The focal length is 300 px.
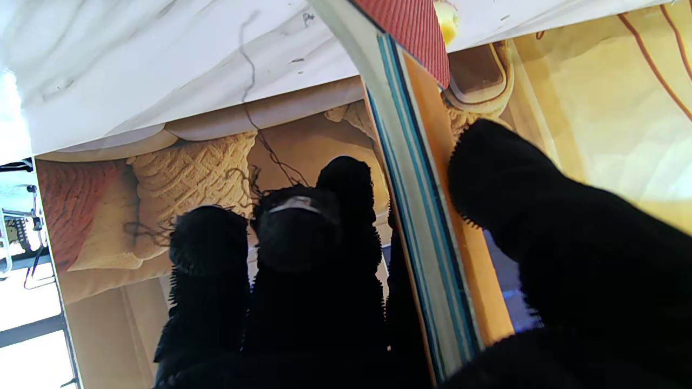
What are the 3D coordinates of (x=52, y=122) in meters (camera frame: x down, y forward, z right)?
(-0.080, 0.324, -0.326)

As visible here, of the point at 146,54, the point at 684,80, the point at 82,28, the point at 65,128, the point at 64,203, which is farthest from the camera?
the point at 684,80

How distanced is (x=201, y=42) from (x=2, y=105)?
0.657 ft

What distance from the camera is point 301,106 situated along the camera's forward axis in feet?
1.739

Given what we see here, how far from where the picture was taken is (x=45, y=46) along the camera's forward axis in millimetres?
226

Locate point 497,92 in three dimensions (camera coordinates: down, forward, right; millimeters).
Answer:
(-186, 535, 279)

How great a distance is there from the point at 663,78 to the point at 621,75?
8.8cm

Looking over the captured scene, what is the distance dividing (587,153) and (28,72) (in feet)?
2.487

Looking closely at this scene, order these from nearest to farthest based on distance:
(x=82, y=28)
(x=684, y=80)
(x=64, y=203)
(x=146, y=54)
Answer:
(x=82, y=28) < (x=146, y=54) < (x=64, y=203) < (x=684, y=80)

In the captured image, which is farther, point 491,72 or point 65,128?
point 491,72

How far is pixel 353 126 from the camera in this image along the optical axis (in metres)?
0.541

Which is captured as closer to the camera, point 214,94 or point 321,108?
point 214,94

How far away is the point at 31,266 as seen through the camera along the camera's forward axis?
2.132 m

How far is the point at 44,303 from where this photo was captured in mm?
2565

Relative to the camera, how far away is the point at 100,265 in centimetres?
48.8

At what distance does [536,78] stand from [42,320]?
12.591 feet

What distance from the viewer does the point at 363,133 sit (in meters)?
0.539

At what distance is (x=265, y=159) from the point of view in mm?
542

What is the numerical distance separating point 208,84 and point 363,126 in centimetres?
27.6

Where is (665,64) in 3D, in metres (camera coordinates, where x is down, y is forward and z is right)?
(-0.252, 0.557, 0.623)

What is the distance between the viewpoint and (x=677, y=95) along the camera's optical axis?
54.9cm

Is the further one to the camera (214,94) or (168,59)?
(214,94)

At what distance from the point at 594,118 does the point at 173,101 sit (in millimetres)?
687
